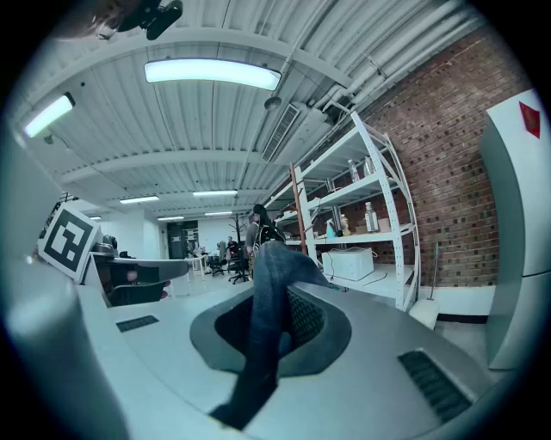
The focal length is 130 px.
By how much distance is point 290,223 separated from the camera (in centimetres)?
302.6

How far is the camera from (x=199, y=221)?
15.784 ft

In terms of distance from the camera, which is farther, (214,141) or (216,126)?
(214,141)

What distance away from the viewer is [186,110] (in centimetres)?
125.1

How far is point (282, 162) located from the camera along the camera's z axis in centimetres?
251.3

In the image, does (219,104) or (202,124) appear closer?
(219,104)

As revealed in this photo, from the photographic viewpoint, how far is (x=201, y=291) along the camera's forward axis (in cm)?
267.4

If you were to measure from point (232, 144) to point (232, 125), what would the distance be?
47.6 cm

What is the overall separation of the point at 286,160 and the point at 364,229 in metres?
1.96

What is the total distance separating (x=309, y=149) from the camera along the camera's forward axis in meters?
2.12

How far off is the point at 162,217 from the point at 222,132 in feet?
15.09

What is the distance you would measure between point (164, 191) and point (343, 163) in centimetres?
459.0

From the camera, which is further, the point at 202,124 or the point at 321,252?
the point at 321,252

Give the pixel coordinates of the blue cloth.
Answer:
(269, 296)

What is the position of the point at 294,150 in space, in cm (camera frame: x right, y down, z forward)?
(34.5, -118.1, 215.3)

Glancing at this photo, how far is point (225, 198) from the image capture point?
4.69 metres

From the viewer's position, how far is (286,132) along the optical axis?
171.5 centimetres

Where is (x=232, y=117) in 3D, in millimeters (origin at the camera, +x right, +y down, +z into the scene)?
(-637, -1469, 1585)
